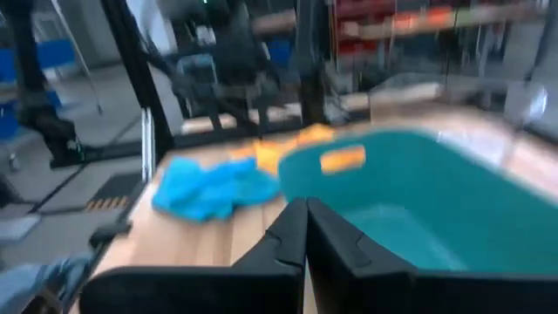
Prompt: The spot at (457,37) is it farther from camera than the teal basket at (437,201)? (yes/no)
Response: Yes

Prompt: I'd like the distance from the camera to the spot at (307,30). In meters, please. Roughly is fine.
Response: 0.58 m, roughly.

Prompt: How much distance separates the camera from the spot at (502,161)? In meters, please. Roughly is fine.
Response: Depth: 0.44 m.

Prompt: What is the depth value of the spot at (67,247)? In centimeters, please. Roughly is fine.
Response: Estimated at 163 cm.

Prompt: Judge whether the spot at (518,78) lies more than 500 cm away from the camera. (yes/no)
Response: No

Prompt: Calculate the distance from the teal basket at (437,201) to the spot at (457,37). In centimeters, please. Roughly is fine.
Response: Around 392 cm, point to point.

